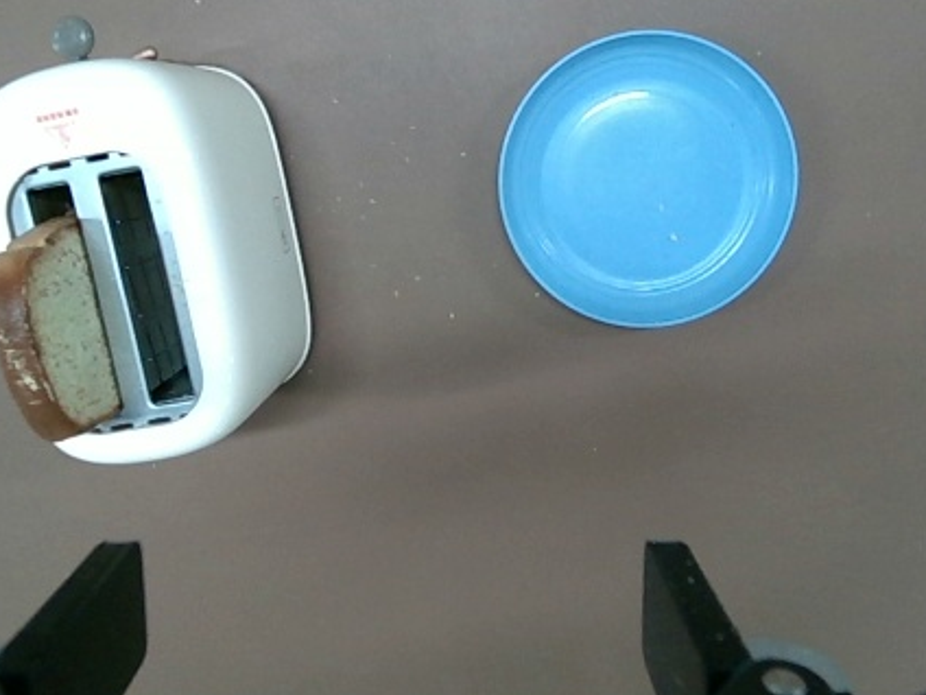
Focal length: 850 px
In this wrist-cam shot, is the toaster near (149, 254) right of the fingers? (Y/N)
N

Tell me the up/down offset of the toaster near (149, 254) relative to the end effector's line of sight in the wrist image.
up: 0.024 metres

In the direction the gripper is pointing, how far off is the toaster near (149, 254)?
0.330 metres

